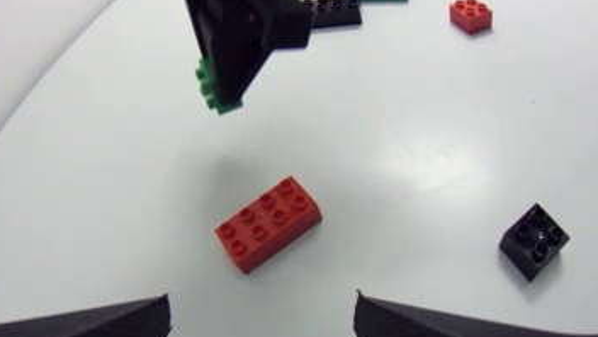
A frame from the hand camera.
Before the grasp: does the long red brick at x=269, y=223 fit within a 0.02m grip aperture? Answer yes or no.

No

Is it the small black brick at x=532, y=240 or the long red brick at x=269, y=223 that's farther from the camera?

The long red brick is further away.

Using depth, how far is the small black brick at x=532, y=240 from the long red brick at x=269, y=223? A rough figure will do.

I'd say 0.16m.

how long the long red brick at x=269, y=223 is? A rough figure will do.

I'd guess 0.06m.

